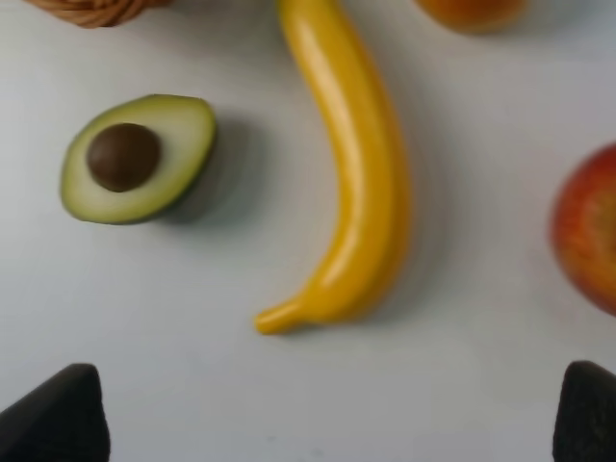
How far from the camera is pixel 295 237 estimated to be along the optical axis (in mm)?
322

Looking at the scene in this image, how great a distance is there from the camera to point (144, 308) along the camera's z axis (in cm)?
33.7

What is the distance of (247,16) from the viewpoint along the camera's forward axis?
330 mm

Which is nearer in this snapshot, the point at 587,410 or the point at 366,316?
the point at 587,410

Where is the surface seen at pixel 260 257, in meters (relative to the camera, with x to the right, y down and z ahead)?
(-0.026, 0.012, 0.325)

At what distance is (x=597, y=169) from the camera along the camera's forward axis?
24.0cm

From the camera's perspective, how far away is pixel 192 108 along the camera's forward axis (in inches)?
12.14

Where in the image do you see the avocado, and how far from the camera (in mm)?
[141,159], 296 mm

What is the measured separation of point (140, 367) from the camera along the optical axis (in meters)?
0.337

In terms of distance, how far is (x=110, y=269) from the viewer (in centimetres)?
34.1

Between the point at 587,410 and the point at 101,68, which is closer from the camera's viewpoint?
the point at 587,410

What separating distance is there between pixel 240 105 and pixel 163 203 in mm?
75

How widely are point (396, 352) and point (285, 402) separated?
6.7cm

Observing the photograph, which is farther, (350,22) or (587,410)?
(350,22)

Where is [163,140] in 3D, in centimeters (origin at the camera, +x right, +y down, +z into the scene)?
(-7.5, -5.0, 30.5)

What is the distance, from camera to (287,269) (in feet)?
1.057

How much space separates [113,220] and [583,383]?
9.73 inches

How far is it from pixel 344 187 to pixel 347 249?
0.103ft
